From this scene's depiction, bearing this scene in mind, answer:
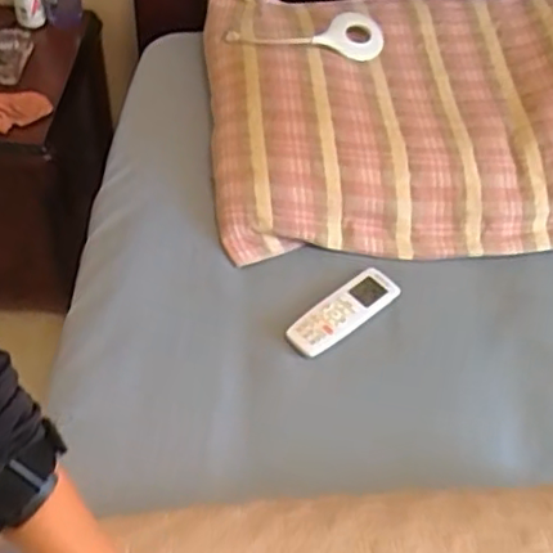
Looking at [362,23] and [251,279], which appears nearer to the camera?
[251,279]

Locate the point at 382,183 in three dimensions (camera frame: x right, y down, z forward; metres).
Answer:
(0.140, -0.124, 1.010)

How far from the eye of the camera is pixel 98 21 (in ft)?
4.64

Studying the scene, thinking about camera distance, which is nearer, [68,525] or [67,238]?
[68,525]

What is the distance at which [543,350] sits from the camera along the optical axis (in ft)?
3.05

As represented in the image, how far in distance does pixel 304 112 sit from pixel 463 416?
0.44 metres

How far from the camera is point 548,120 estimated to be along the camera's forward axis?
41.34 inches

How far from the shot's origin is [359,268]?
3.242 feet

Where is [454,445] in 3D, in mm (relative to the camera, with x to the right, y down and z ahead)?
(207, 196, 904)

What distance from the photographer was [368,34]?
1123 millimetres

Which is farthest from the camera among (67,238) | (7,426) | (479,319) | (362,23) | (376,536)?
(67,238)

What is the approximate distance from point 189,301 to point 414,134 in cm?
37.5

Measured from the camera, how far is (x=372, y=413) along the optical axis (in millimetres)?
935

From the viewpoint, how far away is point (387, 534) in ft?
2.23

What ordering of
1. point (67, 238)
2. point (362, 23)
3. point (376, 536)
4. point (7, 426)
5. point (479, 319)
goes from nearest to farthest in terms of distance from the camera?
1. point (7, 426)
2. point (376, 536)
3. point (479, 319)
4. point (362, 23)
5. point (67, 238)

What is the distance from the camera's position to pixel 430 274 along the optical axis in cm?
98.9

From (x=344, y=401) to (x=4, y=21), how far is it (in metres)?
1.00

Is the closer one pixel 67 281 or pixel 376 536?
pixel 376 536

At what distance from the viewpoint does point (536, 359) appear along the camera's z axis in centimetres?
92.6

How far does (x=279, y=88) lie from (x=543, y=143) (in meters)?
0.36

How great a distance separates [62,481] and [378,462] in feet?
1.83

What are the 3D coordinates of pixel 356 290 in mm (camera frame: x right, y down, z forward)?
(101, 16, 968)

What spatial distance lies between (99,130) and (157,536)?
38.48 inches
